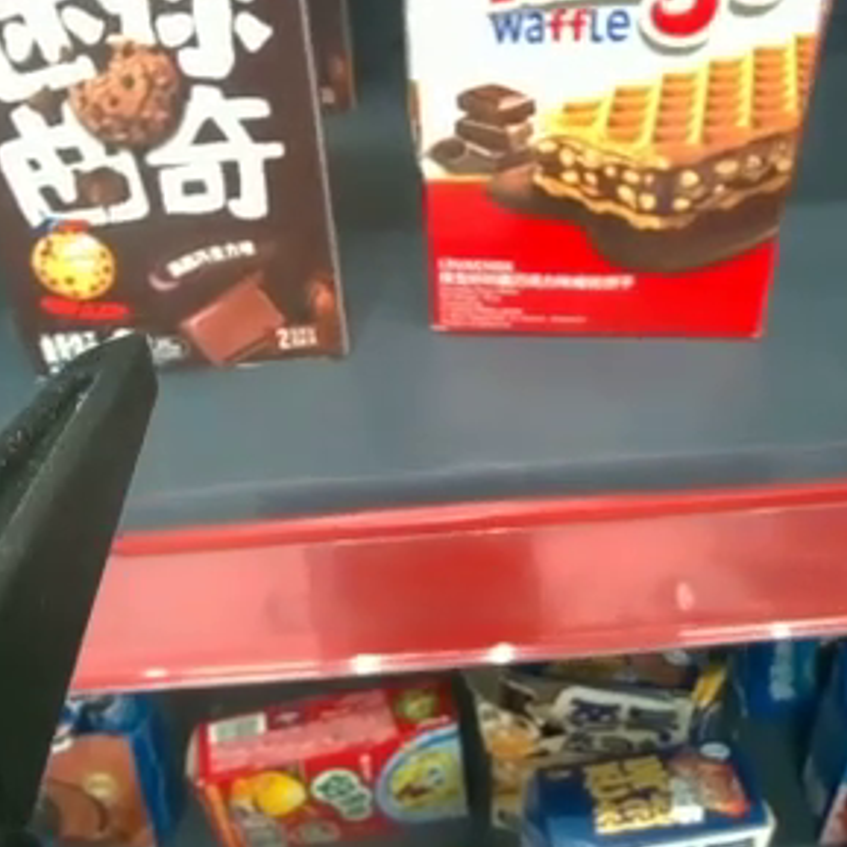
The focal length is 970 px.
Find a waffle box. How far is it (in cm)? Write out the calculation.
Location: (614, 95)
Edge pixels: (411, 115), (807, 115)
Apparent span = 807 - 411 = 396 px
Physical span ≈ 10.0 cm
Distance = focal length × physical span / apparent span = 970 × 10.0 / 396 = 24.5 cm
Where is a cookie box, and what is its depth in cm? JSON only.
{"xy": [115, 130], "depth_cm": 22.9}
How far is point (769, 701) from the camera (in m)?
0.636
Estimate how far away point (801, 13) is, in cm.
22.6
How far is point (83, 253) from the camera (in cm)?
25.0
